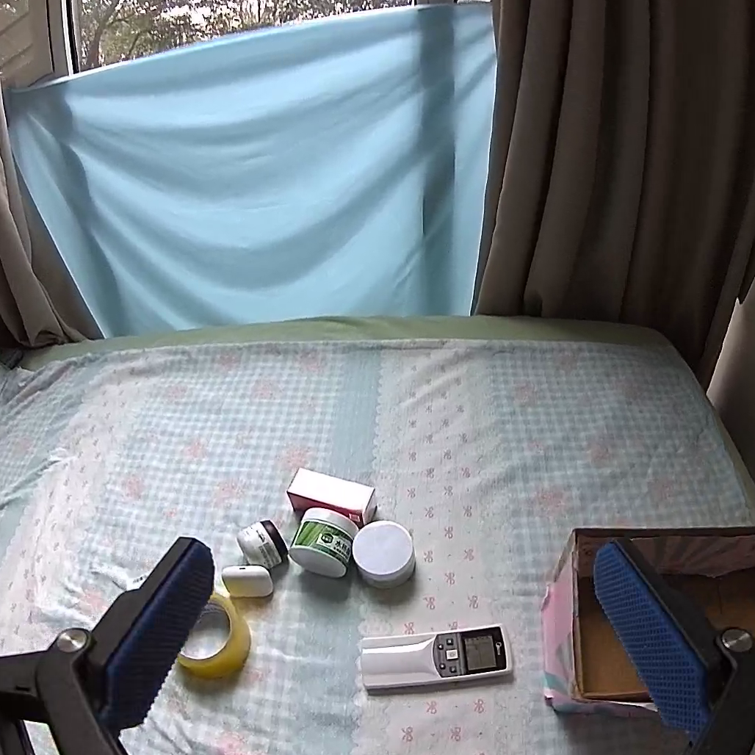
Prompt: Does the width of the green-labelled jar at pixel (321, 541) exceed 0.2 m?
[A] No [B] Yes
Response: [A]

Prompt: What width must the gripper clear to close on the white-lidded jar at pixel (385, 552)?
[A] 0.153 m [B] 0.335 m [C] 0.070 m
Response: [C]

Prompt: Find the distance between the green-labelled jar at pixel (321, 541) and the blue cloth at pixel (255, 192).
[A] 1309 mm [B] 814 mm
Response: [B]

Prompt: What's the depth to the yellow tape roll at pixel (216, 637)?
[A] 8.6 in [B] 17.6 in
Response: [B]

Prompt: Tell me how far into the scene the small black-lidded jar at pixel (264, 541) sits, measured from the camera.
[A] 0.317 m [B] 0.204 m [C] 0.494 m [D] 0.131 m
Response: [C]

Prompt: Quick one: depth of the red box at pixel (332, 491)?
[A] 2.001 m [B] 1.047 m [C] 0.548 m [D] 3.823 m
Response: [C]

